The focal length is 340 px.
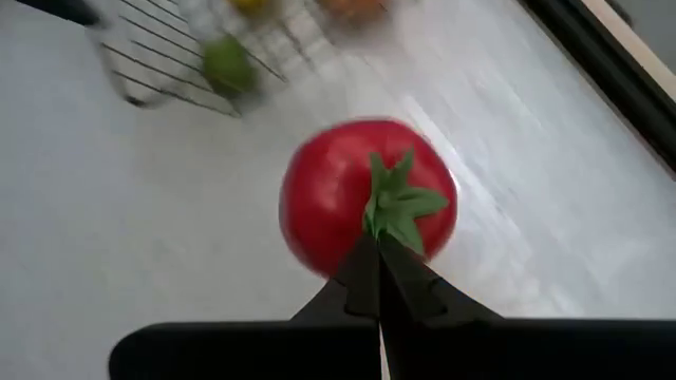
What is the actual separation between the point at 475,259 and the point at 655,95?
0.18 metres

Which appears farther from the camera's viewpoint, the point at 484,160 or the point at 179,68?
the point at 179,68

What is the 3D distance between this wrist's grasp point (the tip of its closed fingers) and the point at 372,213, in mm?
15

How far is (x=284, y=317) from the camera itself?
0.32 metres

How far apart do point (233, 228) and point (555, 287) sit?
0.954 feet

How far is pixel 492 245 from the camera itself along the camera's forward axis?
0.29 m

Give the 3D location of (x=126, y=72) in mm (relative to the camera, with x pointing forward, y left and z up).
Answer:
(399, 254, 141)

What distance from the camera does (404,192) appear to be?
4.94 inches

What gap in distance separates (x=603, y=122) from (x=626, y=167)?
0.131 ft

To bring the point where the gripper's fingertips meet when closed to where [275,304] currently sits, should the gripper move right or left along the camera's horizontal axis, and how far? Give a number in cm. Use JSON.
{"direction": "left", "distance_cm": 7.4}

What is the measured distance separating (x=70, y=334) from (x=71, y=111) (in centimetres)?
25.8

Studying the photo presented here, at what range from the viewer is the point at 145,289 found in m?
0.36

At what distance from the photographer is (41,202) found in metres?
0.41

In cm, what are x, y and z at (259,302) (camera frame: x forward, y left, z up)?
(32.6, 7.9, -10.6)

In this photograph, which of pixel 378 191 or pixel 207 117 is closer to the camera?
pixel 378 191

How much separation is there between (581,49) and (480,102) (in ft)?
0.29

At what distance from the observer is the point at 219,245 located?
13.53 inches

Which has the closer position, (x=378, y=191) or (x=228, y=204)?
(x=378, y=191)

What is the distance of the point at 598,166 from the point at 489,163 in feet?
0.27

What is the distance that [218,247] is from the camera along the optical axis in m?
0.34

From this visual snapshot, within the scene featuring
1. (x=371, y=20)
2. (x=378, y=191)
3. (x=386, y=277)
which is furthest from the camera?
(x=371, y=20)

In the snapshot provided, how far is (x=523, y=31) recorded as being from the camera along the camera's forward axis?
0.30 metres

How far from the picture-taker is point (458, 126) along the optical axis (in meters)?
0.31

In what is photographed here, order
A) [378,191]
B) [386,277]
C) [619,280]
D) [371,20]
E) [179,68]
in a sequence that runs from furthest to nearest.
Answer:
[179,68], [371,20], [619,280], [378,191], [386,277]

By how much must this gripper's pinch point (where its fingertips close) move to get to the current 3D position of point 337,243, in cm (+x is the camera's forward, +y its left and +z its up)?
(1.9, 1.2, -0.1)

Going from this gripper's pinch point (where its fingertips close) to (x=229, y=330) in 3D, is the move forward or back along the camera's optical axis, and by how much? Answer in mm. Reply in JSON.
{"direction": "back", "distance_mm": 74}

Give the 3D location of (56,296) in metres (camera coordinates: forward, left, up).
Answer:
(0.383, 0.323, -0.118)
